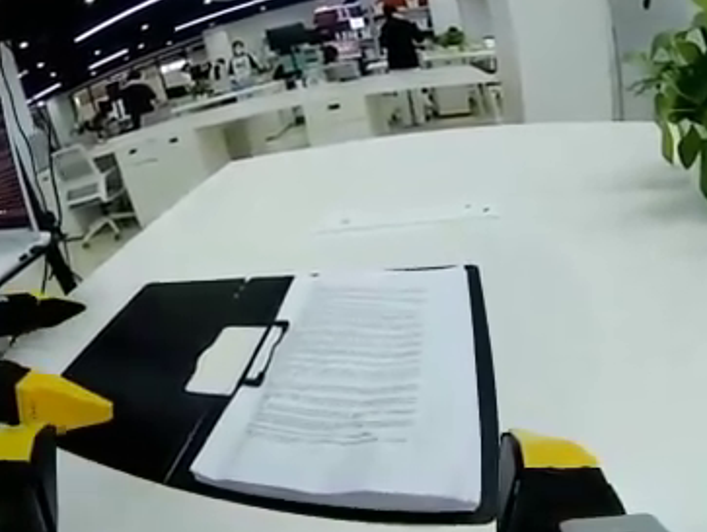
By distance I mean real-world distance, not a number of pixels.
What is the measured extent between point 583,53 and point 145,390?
121.22 inches

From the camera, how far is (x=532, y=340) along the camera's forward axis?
363 millimetres

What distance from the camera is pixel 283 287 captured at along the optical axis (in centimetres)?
52.3

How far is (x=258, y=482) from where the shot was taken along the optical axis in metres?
0.262

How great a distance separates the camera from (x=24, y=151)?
459 mm

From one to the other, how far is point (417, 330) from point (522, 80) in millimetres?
2649

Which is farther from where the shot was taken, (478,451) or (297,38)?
(297,38)

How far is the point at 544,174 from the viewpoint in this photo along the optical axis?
720 millimetres

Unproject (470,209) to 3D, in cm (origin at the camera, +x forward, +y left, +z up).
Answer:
(63.3, -18.8, 8.7)

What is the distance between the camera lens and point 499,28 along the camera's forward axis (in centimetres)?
251.6

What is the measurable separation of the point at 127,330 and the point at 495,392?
1.485 ft

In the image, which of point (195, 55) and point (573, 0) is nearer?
point (573, 0)

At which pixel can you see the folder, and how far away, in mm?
(154, 347), 441 mm

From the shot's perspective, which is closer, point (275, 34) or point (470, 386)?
point (470, 386)

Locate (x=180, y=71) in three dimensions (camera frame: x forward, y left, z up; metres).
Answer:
(5.482, 2.581, 3.074)

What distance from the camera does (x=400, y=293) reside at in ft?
1.486

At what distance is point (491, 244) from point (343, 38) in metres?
5.021

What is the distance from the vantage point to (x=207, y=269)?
0.603 m
